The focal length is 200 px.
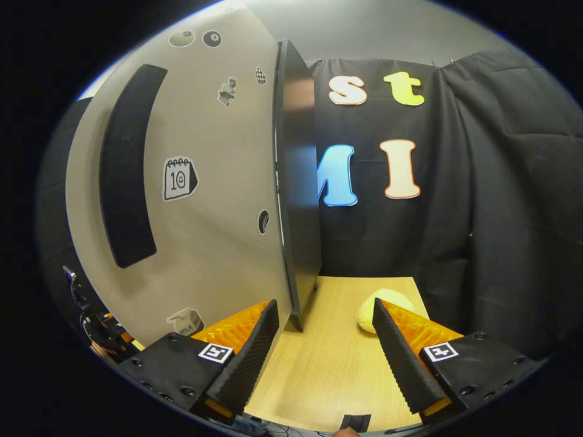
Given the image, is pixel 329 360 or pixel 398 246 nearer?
pixel 329 360

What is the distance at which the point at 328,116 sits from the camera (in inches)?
29.03

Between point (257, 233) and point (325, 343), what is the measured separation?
13.59 inches

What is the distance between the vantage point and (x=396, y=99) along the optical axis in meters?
0.640

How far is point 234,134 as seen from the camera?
23.1 cm

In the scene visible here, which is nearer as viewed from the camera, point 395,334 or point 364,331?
point 395,334

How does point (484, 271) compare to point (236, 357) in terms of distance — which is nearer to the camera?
point (236, 357)

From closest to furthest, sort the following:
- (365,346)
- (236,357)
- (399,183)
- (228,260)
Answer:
(236,357)
(228,260)
(365,346)
(399,183)

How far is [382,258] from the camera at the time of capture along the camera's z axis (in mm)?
754

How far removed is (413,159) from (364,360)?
82.6cm

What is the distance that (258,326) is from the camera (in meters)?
0.101

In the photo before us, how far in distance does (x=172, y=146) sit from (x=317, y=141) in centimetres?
72.1

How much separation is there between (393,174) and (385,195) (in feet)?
0.351

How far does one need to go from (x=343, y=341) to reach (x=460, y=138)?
960 millimetres

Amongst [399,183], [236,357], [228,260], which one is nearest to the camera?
[236,357]

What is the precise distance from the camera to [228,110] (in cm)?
20.8

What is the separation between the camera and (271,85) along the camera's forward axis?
0.314 metres

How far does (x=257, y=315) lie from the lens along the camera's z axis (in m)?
0.119

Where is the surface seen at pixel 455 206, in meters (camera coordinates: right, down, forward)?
(0.663, -0.065, 0.576)

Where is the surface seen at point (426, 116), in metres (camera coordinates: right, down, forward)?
(0.587, -0.551, 0.604)

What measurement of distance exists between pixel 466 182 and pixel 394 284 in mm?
566

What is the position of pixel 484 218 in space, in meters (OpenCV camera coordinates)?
(0.736, -0.009, 0.466)

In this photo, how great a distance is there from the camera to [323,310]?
516 mm
